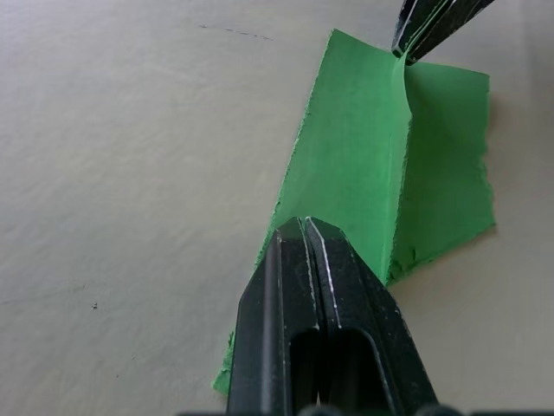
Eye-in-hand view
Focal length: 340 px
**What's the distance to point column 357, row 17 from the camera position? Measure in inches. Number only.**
7

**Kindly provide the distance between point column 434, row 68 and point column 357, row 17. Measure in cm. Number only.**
5

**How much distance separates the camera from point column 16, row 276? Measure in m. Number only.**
0.09

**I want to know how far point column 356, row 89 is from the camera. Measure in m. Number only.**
0.14

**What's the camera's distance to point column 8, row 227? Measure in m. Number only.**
0.09

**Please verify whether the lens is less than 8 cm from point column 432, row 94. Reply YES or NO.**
NO

